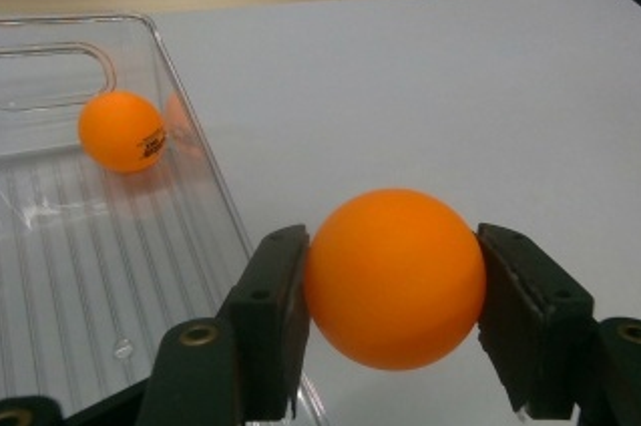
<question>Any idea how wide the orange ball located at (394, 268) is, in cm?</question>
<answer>3.4 cm</answer>
